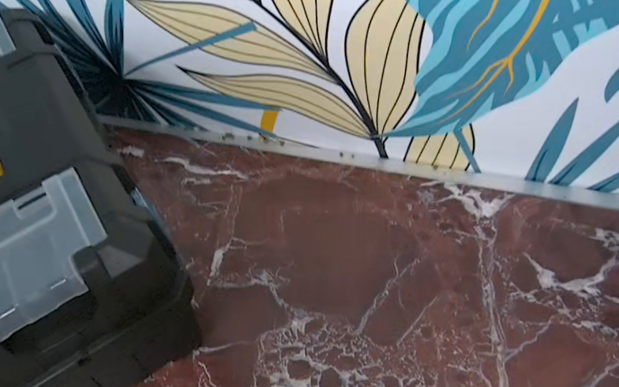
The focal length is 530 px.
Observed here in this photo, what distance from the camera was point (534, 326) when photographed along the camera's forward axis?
518 millimetres

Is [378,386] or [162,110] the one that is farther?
[162,110]

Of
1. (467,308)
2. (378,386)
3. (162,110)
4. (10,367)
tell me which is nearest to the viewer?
(10,367)

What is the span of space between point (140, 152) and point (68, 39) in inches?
6.30

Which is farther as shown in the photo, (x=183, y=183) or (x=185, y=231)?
(x=183, y=183)

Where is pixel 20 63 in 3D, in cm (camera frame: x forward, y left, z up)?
(53.2, 29.1, 11.8)

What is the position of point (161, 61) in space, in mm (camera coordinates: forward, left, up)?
(678, 188, 150)

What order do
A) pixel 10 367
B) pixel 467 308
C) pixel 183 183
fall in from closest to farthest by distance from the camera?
pixel 10 367
pixel 467 308
pixel 183 183

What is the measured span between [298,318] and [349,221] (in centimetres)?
12.6

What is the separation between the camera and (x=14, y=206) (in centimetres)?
41.7

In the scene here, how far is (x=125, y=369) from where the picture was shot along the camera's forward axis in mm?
467

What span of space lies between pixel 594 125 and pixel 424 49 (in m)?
0.19

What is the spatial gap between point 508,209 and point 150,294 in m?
0.40

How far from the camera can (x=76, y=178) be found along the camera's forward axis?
43.0 cm

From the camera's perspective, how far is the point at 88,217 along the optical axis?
405 mm

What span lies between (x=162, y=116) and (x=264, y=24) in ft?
0.74

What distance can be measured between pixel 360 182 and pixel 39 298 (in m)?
0.38

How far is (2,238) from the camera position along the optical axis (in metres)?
0.40

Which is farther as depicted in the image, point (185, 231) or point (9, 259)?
point (185, 231)

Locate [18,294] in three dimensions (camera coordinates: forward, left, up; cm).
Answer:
(36.8, 21.2, -6.9)

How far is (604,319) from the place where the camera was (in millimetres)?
518

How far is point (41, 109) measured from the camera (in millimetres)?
488

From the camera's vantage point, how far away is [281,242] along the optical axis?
0.60 meters
